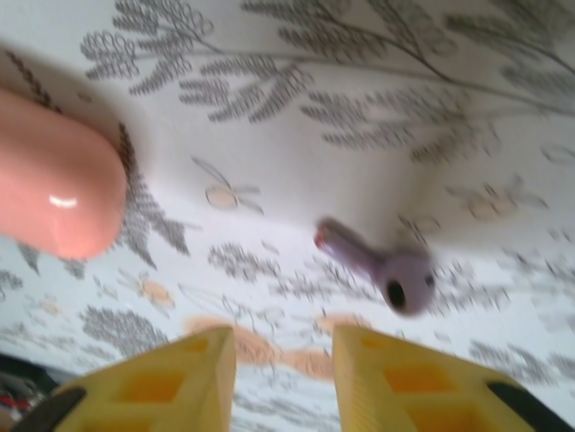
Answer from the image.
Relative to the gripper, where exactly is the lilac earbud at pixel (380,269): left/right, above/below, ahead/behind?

1.0 inches to the right, 0.4 inches up and 0.6 inches forward

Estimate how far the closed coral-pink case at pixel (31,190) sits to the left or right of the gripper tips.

2.2 inches to the left

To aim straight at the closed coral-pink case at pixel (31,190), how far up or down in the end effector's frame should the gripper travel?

1.4 inches up

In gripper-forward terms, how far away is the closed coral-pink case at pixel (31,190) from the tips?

0.4 inches

